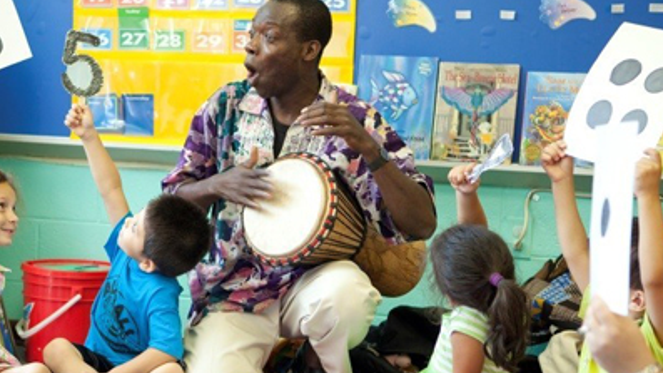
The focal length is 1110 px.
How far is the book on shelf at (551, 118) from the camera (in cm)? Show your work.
Endpoints: (547, 72), (538, 164)
Real size ≈ 31.5 cm
Size in pixels = √((547 − 538)² + (164 − 72)²) = 92 px
Depth = focal length × real size ÷ size in pixels = 1110 × 31.5 ÷ 92 = 380.1 cm
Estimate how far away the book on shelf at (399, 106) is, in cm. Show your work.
Endpoints: (417, 57), (417, 160)
Real size ≈ 35.7 cm
Size in pixels = 160 − 57 = 103 px
Depth = focal length × real size ÷ size in pixels = 1110 × 35.7 ÷ 103 = 384.7 cm
